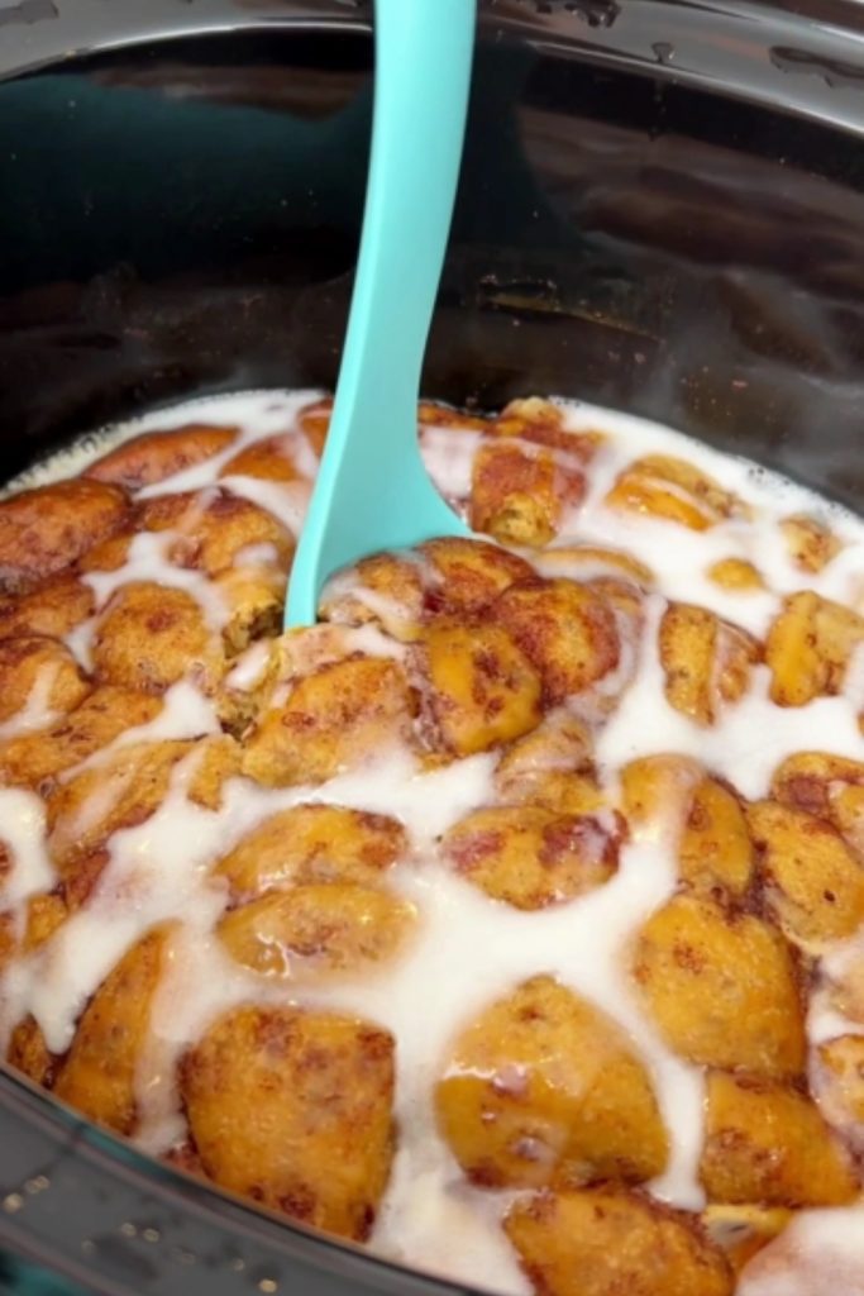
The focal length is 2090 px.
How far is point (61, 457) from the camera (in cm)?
53.0
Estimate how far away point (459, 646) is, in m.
0.442
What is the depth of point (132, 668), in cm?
45.8
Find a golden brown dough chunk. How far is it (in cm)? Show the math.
Location: (295, 1114)
Edge pixels: (220, 1018), (373, 1220)
Size in the image = sqrt((373 - 220)**2 + (1220 - 1018)**2) = 253 px
Physical size ~ 4.6 cm
Depth = focal length * physical size / size in the image = 2090 * 4.6 / 253 = 38.0 cm
